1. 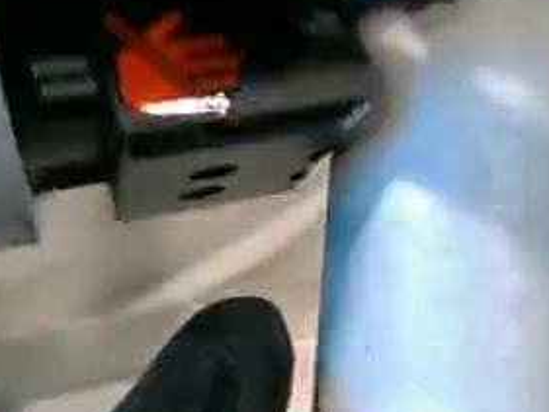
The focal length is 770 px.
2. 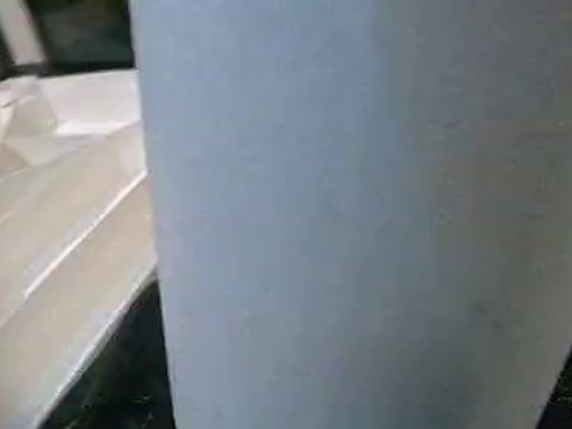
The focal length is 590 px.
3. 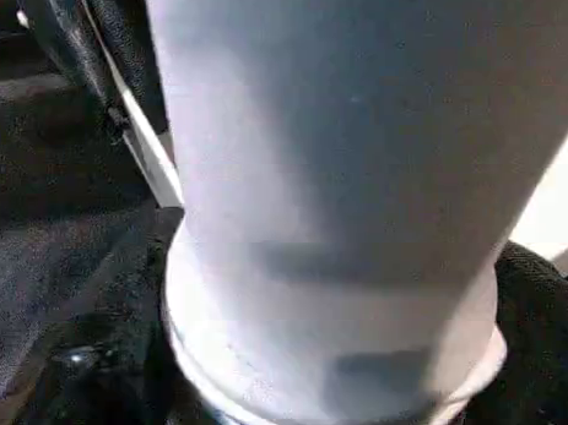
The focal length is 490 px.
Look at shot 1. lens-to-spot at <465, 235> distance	91 millimetres
